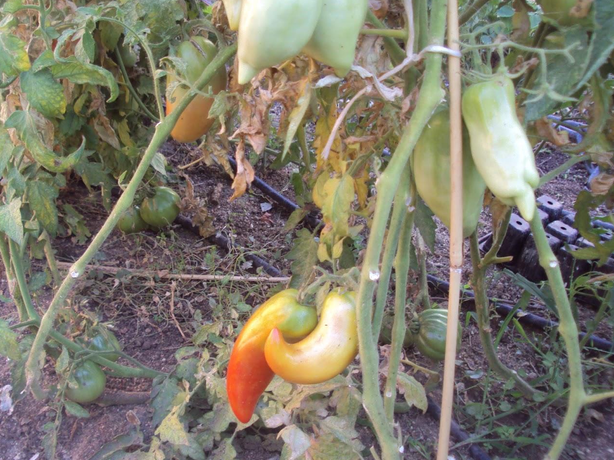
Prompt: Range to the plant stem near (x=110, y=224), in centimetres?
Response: 66cm

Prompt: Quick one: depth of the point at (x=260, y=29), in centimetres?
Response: 46cm

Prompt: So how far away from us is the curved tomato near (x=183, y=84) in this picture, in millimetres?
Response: 716mm

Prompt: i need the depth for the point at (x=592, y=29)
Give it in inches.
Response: 22in

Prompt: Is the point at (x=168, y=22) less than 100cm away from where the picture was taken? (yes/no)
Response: yes

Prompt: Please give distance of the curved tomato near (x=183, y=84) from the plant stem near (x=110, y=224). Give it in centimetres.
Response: 18cm

